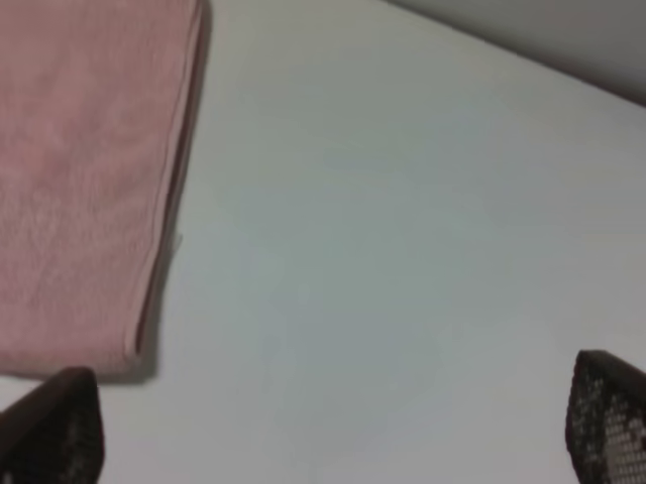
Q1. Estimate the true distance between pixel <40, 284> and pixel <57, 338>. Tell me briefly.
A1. The vector from pixel <40, 284> to pixel <57, 338> has a length of 3.4 centimetres.

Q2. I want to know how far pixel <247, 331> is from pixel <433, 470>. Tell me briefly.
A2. The distance from pixel <247, 331> to pixel <433, 470> is 14.7 centimetres.

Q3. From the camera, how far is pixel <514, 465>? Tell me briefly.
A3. The range from the camera to pixel <514, 465> is 40.5 centimetres.

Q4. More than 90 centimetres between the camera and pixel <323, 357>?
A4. nope

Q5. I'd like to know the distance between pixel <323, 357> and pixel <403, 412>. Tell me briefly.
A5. Going straight from pixel <323, 357> to pixel <403, 412> covers 6.3 centimetres.

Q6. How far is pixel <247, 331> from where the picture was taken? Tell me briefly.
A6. From the viewpoint of this photo, pixel <247, 331> is 39.6 centimetres away.

